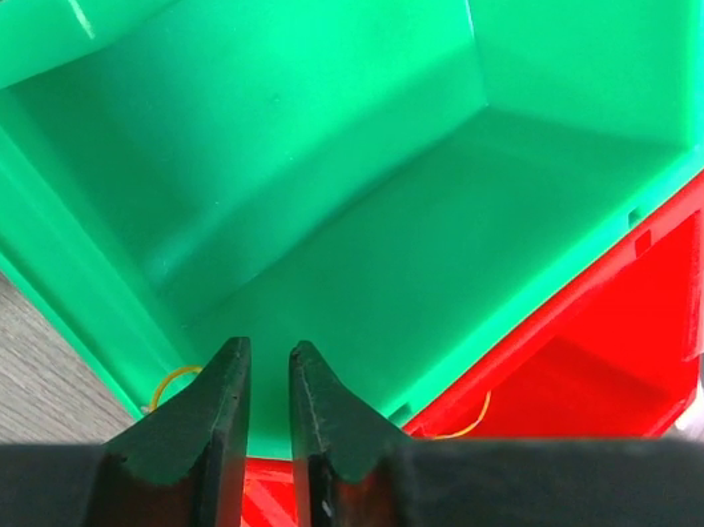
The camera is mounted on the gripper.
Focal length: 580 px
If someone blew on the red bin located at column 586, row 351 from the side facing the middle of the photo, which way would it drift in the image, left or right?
Right.
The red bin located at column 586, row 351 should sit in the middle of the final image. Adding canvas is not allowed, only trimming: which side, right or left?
Left.
